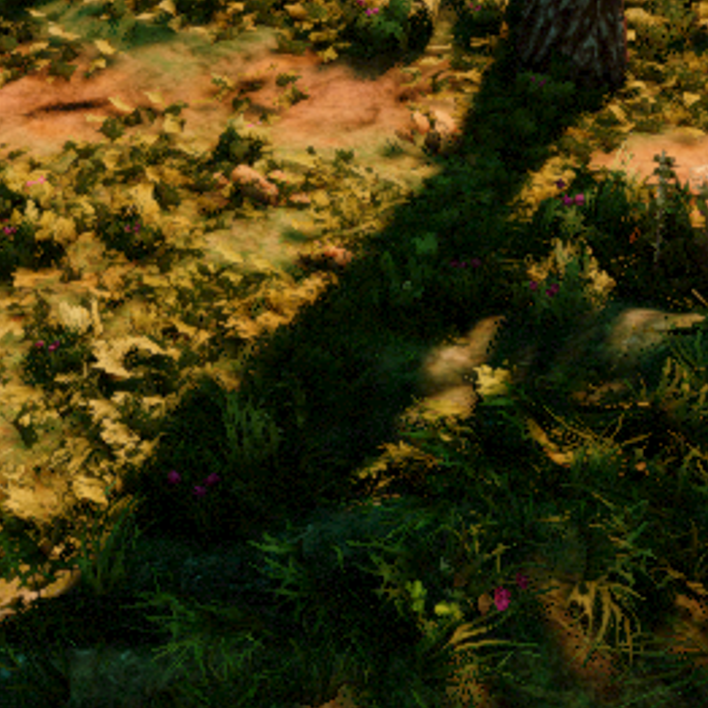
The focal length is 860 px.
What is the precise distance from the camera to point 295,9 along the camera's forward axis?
25.1 ft

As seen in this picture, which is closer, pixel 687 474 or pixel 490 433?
pixel 687 474

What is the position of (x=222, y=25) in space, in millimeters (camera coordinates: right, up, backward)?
(-1180, 2994, -7437)

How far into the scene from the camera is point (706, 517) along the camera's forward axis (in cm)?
292

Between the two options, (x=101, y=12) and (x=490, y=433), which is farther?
(x=101, y=12)

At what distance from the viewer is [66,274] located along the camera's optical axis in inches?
199

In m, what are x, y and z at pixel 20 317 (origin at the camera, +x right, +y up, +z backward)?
(-1.92, 0.21, -4.75)

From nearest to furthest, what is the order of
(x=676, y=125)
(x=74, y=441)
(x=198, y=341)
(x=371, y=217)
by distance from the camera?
(x=74, y=441), (x=198, y=341), (x=371, y=217), (x=676, y=125)

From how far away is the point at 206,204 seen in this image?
5.68 meters

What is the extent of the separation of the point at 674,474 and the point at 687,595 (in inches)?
21.0

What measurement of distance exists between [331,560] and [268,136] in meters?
4.15

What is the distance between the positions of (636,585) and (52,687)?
160cm

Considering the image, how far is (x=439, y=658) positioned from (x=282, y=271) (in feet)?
10.4

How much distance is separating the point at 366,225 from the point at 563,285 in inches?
62.1

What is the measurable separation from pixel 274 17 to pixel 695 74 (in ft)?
11.4

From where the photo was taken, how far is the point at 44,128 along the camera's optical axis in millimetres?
6351

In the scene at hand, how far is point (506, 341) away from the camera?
4363 millimetres

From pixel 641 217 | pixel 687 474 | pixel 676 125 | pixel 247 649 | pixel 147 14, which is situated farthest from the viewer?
pixel 147 14

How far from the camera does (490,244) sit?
5.30 m

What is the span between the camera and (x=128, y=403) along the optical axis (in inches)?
163

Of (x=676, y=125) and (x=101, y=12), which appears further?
(x=101, y=12)

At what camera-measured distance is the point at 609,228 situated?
482cm

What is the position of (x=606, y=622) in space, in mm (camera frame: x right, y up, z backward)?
(613, -658, -2533)
